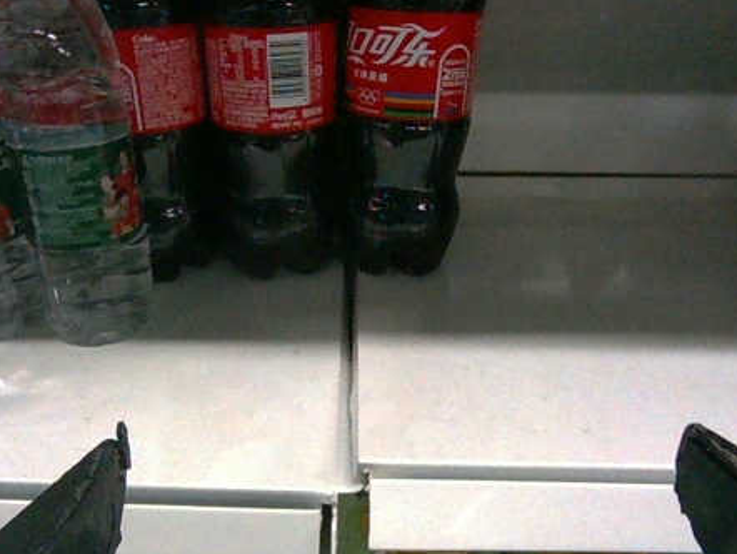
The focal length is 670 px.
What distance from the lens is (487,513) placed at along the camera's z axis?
28.1cm

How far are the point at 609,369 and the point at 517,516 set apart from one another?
0.370ft

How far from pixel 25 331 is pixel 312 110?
0.214 m

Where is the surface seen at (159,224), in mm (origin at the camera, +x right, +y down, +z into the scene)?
(-133, -33, 417)

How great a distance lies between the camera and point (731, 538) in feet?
0.294

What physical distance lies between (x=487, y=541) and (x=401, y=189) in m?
0.216

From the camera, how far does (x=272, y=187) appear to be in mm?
414

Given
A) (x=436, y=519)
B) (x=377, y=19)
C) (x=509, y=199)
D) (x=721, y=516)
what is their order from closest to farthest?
(x=721, y=516) → (x=436, y=519) → (x=377, y=19) → (x=509, y=199)

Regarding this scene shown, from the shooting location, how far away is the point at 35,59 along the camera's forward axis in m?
0.304

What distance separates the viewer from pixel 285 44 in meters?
0.368

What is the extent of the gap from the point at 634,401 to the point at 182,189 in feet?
0.937

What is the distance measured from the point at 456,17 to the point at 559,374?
198 mm

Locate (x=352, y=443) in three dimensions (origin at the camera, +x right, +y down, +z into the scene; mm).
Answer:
(-8, 78, 311)

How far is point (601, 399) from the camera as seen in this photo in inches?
13.17

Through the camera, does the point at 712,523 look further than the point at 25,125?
No

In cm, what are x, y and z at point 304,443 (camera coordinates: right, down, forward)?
(-3.1, 7.9, 31.4)

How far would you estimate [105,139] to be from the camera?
0.329m

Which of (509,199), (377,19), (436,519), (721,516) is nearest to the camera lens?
(721,516)

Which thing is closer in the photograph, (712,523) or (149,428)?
(712,523)

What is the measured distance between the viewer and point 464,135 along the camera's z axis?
1.345ft

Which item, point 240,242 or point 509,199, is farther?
point 509,199

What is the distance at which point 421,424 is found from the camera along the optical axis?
0.310 m

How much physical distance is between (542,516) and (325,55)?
0.270m
